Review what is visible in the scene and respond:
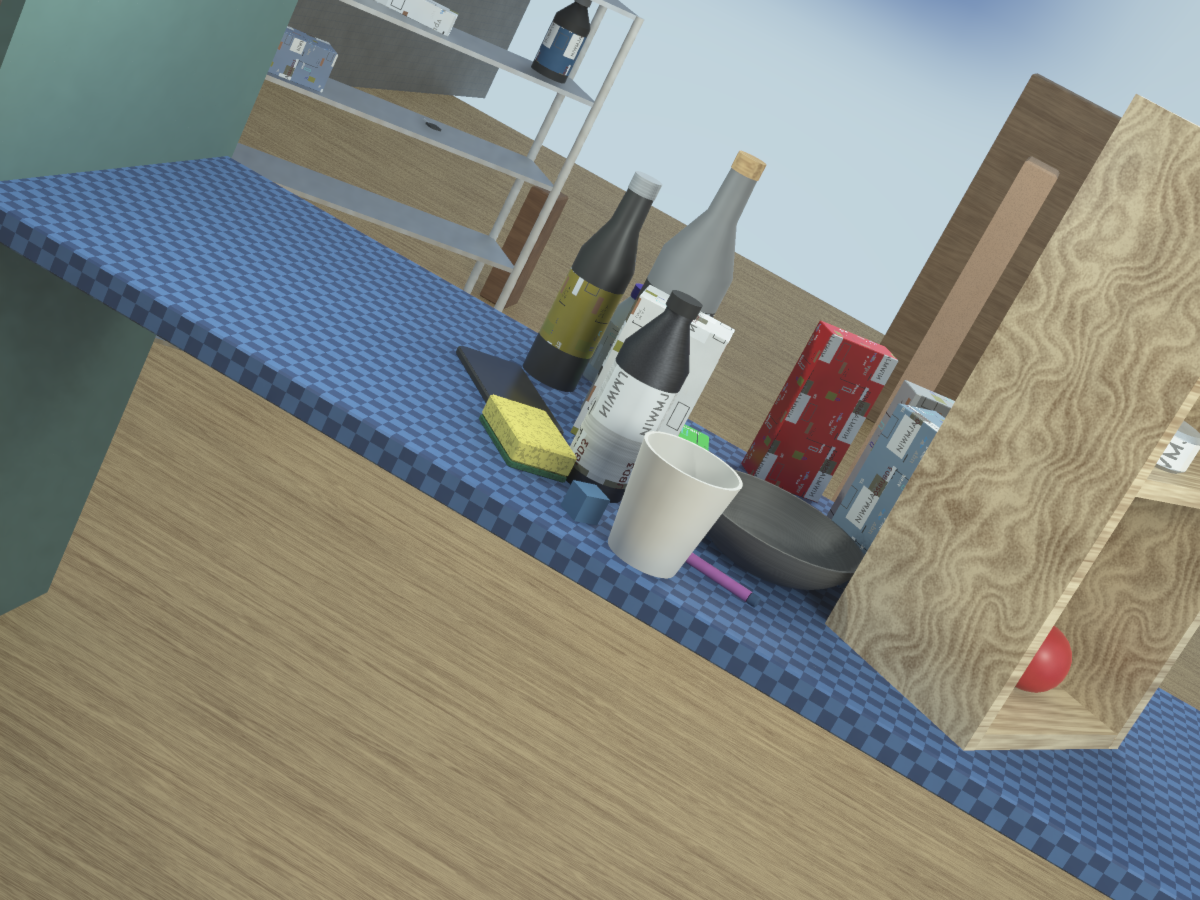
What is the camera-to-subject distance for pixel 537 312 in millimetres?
4434

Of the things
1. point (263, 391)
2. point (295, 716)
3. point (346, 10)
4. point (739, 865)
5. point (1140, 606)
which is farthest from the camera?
point (346, 10)

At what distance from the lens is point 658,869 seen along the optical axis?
233.7 cm

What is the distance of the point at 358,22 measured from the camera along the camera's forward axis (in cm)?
560.7

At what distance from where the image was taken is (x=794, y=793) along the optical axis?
8.924 ft

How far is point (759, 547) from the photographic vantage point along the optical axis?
157.1 centimetres

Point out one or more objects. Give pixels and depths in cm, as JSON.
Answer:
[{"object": "cube", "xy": [585, 502], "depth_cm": 153.6}]

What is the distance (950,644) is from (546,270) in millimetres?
3426

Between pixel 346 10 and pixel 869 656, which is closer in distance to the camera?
pixel 869 656

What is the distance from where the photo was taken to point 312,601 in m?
2.55

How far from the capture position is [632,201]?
5.889 feet

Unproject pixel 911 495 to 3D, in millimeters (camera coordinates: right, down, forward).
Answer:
(267, 39, 1552)

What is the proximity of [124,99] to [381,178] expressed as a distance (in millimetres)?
3169

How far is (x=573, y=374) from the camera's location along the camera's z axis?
184.6 cm

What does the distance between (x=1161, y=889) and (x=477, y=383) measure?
0.76 meters

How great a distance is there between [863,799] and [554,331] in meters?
1.27

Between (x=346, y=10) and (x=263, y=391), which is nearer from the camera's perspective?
(x=263, y=391)

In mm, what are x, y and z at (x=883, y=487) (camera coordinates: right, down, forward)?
(263, 35, 1682)
